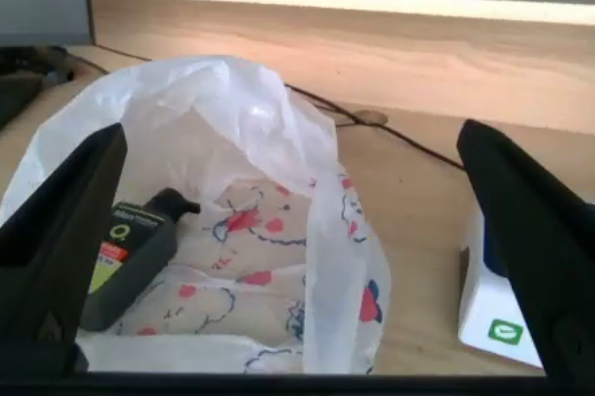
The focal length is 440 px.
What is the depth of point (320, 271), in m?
0.286
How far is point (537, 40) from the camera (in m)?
0.497
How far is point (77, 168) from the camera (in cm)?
9.8
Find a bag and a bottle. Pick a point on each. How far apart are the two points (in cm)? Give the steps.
Bag: pixel (266, 300), depth ≈ 33.9 cm
Bottle: pixel (140, 242), depth ≈ 35.0 cm
Gap across the image ≈ 10.9 cm
Depth gap = 35.0 - 33.9 = 1.1 cm
Total distance = √(gap across the image² + depth gap²) = √(10.9² + 1.1²) = 11.0 cm
